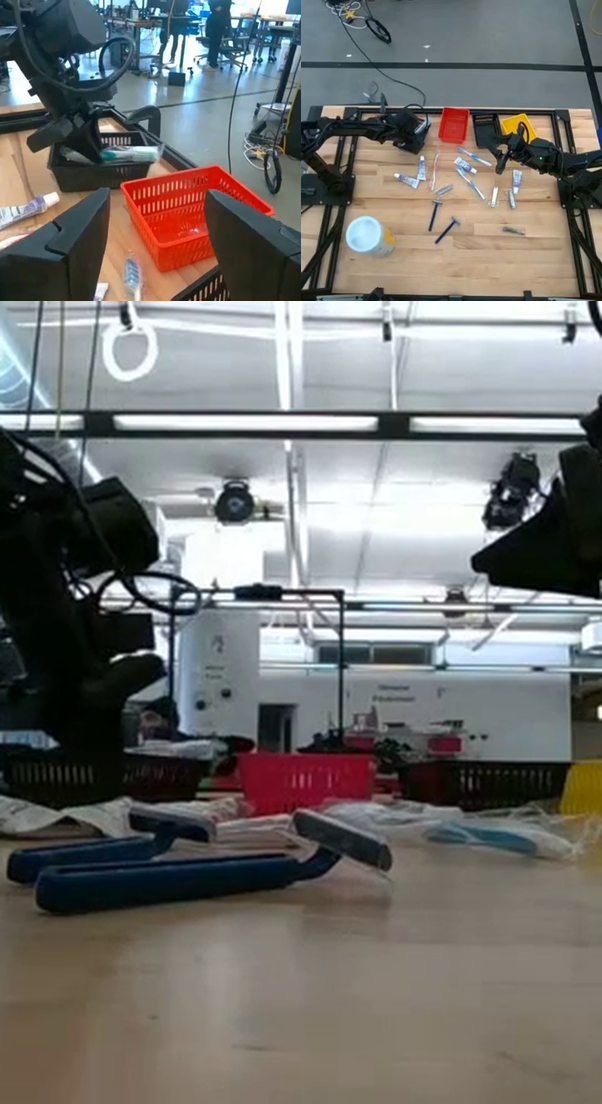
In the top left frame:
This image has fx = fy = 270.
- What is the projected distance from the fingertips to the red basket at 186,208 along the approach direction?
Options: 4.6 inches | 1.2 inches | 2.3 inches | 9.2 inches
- 9.2 inches
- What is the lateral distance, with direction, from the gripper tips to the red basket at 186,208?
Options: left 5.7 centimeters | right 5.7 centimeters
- right 5.7 centimeters
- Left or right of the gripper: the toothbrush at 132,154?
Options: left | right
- left
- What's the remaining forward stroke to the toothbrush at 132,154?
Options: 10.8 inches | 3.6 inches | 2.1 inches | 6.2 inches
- 10.8 inches
